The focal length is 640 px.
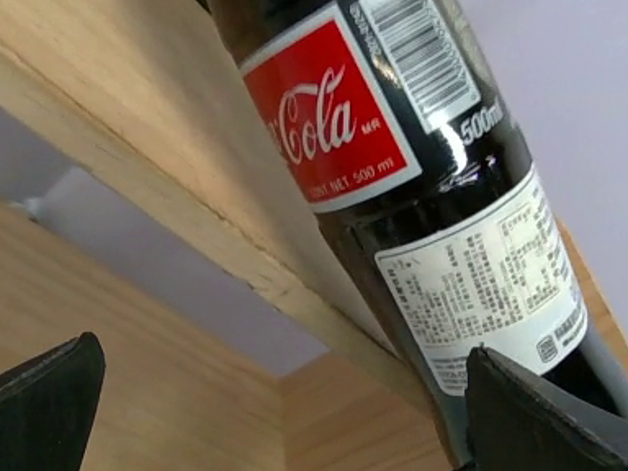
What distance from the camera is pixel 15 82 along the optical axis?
5.51 inches

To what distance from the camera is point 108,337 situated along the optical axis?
1.346 feet

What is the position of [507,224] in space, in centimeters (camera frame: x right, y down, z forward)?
(4.8, -0.2, 16.1)

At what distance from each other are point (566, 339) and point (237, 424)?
33.9 cm

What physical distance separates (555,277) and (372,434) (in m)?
0.320

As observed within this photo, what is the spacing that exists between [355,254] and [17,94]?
0.090 m

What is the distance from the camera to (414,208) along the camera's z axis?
0.521 ft

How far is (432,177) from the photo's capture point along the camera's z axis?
0.156 metres

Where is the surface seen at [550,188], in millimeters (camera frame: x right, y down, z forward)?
(201, -39, 549)

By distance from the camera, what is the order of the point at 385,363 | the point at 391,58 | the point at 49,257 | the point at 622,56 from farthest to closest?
the point at 622,56, the point at 49,257, the point at 385,363, the point at 391,58

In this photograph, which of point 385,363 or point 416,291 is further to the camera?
point 385,363

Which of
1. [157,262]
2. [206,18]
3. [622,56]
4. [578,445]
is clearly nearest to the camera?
[578,445]

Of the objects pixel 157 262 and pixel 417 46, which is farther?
pixel 157 262

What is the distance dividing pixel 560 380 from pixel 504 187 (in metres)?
0.059

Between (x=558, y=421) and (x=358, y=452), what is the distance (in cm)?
38.5

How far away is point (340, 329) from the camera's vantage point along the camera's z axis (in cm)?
20.0

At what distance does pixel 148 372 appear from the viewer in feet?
1.386

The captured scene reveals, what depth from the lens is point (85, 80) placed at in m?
0.154

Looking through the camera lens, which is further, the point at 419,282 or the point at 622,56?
the point at 622,56

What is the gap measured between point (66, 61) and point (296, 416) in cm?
41.2

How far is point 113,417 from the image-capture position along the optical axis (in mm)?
378

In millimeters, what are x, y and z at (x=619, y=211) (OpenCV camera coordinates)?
(251, -19, 530)

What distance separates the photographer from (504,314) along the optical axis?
166 millimetres
